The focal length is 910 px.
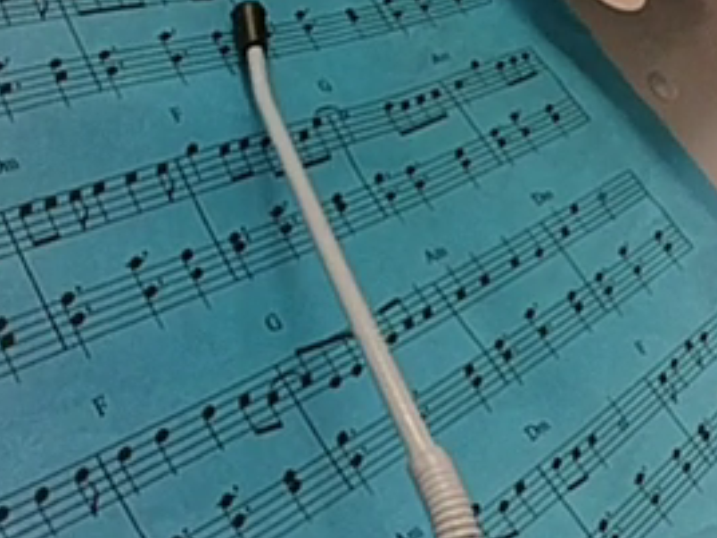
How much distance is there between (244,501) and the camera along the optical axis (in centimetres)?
14.3

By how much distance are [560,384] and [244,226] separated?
0.070 meters

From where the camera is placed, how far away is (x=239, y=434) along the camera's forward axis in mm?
147

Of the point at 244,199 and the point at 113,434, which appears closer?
the point at 113,434

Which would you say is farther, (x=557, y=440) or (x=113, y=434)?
(x=557, y=440)

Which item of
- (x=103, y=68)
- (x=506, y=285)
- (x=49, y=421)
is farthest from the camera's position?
(x=506, y=285)

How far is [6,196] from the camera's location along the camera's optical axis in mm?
142

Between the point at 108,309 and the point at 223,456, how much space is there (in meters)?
0.030

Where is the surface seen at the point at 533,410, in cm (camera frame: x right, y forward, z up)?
(3.4, 17.5, -2.8)

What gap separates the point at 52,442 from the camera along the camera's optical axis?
13.2 cm

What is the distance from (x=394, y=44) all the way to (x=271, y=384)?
0.086m

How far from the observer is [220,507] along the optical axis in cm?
14.2

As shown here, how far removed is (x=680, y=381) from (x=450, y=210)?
0.064 meters

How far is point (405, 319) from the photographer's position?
6.77 inches

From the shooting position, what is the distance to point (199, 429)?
0.476 feet

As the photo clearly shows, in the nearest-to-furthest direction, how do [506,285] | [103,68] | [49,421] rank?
1. [49,421]
2. [103,68]
3. [506,285]

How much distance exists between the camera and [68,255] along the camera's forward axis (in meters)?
0.144

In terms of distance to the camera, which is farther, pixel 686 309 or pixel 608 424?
pixel 686 309

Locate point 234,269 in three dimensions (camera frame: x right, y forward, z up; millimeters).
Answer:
(-22, 158, 0)

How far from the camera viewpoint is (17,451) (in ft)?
0.424

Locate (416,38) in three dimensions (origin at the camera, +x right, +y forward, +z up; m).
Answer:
(0.013, 0.202, 0.052)

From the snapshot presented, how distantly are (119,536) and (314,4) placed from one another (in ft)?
0.388

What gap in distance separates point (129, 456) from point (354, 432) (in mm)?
40
